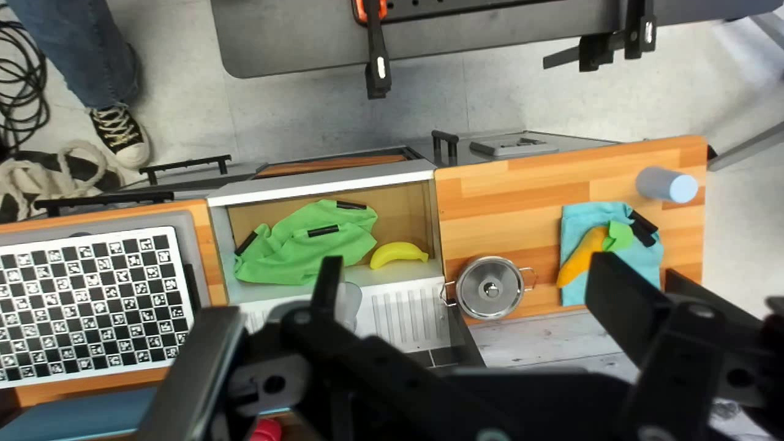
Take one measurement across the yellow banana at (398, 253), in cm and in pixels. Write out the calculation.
Physical span ≈ 8.2 cm
Opposite edges: (371, 257), (420, 250)
Apparent span = sqrt((420 - 371)^2 + (257 - 250)^2) = 49 px
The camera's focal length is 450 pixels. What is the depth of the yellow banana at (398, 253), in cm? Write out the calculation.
Depth = focal length * physical span / apparent span = 450 * 8.2 / 49 = 75.3 cm
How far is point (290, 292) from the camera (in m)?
0.697
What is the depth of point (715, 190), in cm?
130.6
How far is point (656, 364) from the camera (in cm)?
9.0
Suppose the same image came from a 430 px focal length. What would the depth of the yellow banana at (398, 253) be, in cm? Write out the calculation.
Depth = focal length * physical span / apparent span = 430 * 8.2 / 49 = 72.0 cm
